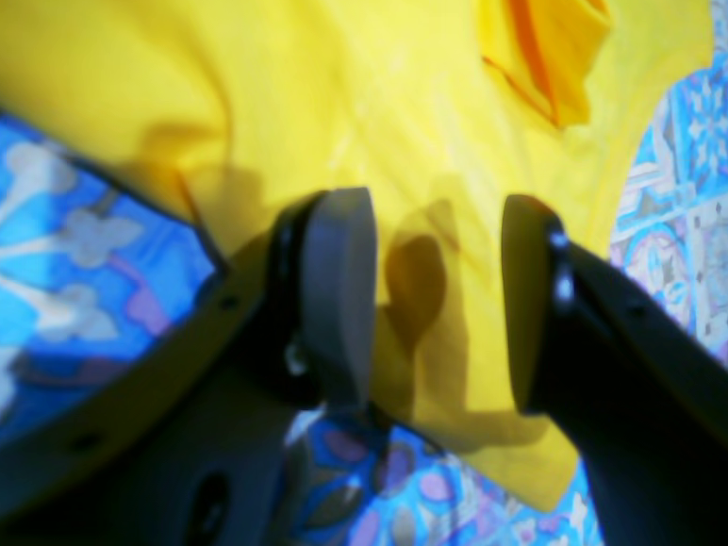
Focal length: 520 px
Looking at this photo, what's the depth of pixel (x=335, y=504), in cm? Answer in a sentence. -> From the lens, pixel (x=335, y=504) is about 15.6 centimeters away.
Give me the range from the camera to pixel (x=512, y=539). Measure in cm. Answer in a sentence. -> The distance between the lens and pixel (x=512, y=539) is 19.8 centimeters.
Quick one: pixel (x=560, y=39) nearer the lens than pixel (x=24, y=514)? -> Nope
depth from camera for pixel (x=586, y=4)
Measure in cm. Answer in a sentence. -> Looking through the camera, pixel (x=586, y=4) is about 14.9 centimeters away.
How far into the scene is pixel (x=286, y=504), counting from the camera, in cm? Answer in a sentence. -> The estimated depth of pixel (x=286, y=504) from the camera is 14.8 centimeters.
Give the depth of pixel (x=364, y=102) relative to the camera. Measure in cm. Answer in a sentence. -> From the lens, pixel (x=364, y=102) is about 14.0 centimeters away.
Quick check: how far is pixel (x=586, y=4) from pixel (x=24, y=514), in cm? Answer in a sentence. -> The straight-line distance between pixel (x=586, y=4) and pixel (x=24, y=514) is 17.4 centimeters.
